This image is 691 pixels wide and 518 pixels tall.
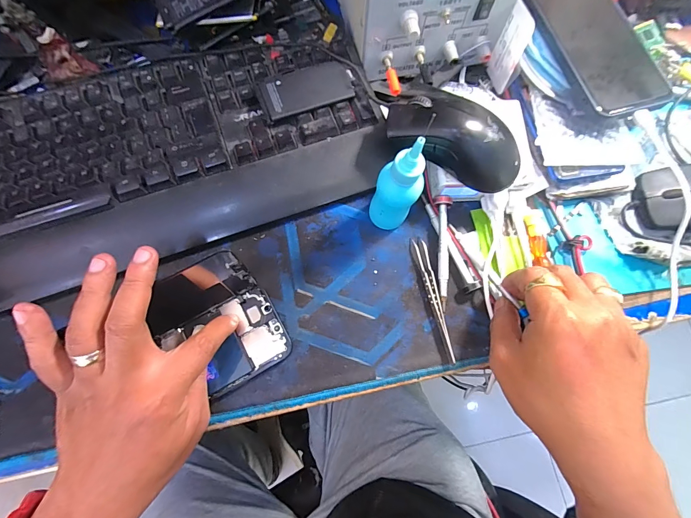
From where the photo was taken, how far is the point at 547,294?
225 millimetres

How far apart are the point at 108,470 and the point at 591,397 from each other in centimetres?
29.9

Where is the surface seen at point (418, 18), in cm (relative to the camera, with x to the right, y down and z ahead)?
(6.5, -21.4, 29.4)

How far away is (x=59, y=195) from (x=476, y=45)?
1.351ft

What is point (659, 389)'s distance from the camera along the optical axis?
1204 millimetres

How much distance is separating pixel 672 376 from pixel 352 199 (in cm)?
150.5

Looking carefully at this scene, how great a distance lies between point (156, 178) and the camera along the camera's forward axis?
0.947 ft

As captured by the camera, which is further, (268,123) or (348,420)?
(348,420)

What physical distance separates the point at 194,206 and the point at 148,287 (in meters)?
0.11

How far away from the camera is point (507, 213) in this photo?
1.038 feet

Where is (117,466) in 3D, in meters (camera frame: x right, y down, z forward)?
(-0.141, 0.129, 0.205)

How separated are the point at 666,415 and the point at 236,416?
1.60 meters

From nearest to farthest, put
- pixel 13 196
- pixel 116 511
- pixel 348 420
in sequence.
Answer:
pixel 116 511 < pixel 13 196 < pixel 348 420

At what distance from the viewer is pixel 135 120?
303 mm

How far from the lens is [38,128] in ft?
0.97

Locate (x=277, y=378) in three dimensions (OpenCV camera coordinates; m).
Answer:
(-0.057, 0.101, 0.279)

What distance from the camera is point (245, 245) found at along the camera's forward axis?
1.012 ft

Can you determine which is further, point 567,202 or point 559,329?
point 567,202

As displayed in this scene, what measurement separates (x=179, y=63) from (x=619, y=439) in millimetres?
452

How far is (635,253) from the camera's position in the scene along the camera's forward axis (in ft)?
1.00

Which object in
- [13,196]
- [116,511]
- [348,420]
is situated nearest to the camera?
[116,511]

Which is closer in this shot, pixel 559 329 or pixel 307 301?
pixel 559 329

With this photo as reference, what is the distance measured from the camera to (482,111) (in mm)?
283
